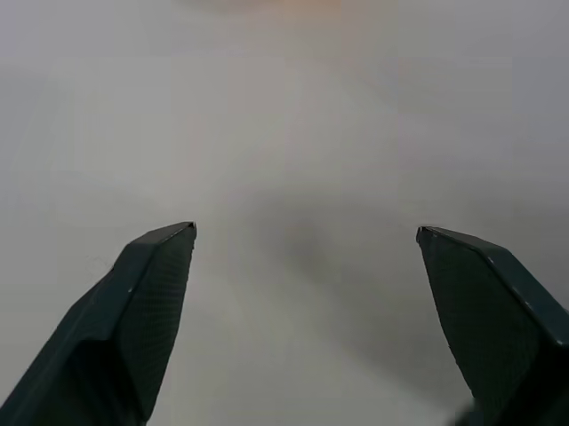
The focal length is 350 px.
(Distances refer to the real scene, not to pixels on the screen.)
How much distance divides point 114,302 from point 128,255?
0.013 metres

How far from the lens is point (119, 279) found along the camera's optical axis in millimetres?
64

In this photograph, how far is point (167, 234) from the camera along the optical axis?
83 millimetres

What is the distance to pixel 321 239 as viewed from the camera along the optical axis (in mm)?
117

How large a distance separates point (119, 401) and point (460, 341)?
70 mm

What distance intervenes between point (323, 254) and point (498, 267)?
55 mm

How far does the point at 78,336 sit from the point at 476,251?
0.246ft

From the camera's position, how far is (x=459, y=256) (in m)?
0.077

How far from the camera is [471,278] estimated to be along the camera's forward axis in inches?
2.83

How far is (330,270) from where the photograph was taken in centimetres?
11.0

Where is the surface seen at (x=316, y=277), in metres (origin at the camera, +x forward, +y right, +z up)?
(0.109, 0.010, -0.020)

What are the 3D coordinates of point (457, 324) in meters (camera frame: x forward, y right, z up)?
(0.077, 0.039, -0.025)

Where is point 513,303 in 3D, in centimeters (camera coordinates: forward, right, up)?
(6.3, 4.2, -1.6)

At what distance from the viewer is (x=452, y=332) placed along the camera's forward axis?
3.16 inches

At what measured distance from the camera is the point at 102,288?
0.206 ft

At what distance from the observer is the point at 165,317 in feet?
0.262
